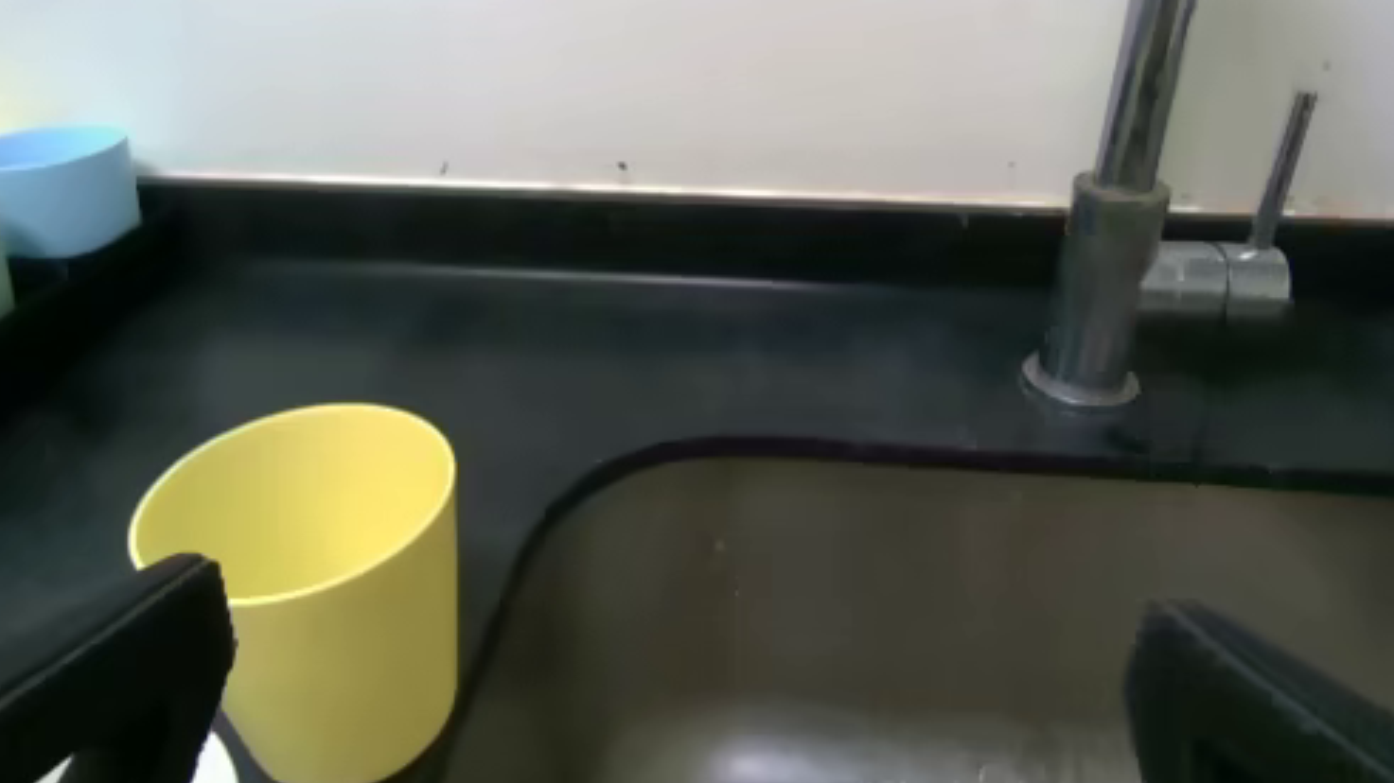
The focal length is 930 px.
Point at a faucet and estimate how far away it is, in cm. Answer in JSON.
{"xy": [1131, 273], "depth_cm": 37.3}
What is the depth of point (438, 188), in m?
0.505
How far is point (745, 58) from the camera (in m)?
0.468
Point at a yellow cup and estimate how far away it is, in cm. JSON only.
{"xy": [313, 500], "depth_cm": 26.8}
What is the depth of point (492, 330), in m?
0.468
